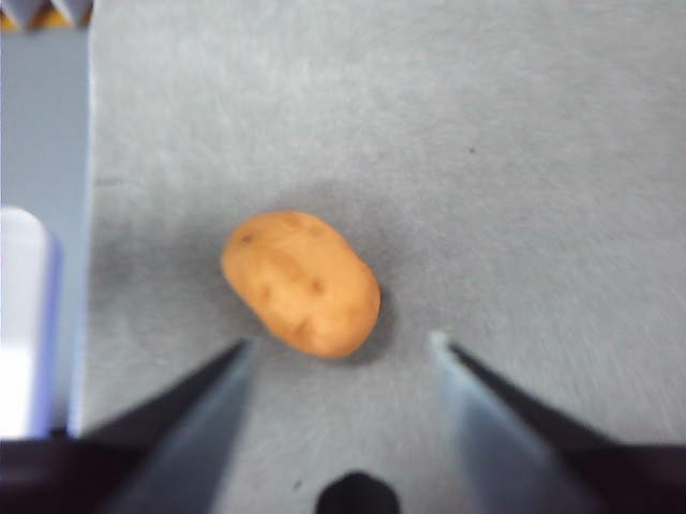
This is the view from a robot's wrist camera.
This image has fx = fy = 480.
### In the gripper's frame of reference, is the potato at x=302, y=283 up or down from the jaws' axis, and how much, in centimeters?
down by 2.2

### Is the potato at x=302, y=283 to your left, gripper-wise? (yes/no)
Yes.

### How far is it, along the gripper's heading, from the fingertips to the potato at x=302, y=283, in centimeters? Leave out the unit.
9.1

